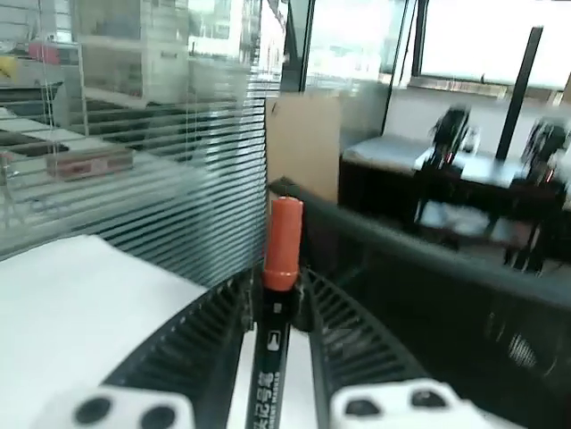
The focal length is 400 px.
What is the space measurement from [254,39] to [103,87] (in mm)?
485

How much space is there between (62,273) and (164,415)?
0.666 meters

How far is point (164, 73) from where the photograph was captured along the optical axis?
0.883 meters

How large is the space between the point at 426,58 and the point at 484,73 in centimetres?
34.5

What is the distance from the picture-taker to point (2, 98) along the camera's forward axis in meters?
0.640

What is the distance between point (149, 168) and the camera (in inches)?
35.78

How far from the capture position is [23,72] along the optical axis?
0.657 m

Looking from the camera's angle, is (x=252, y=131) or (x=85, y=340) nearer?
(x=85, y=340)

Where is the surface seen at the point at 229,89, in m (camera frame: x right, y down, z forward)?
(-0.172, -0.331, 1.067)

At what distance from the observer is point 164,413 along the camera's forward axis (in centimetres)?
7.7

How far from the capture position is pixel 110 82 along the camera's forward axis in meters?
0.784

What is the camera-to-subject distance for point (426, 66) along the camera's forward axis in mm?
2429

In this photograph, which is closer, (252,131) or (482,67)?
(252,131)

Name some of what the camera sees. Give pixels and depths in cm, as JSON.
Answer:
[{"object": "marker", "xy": [278, 259], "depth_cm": 13.6}]

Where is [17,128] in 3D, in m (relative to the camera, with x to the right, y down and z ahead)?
(-0.458, -0.143, 0.666)

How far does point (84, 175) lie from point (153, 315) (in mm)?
371

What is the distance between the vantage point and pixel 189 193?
3.382ft

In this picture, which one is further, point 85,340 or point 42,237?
point 42,237
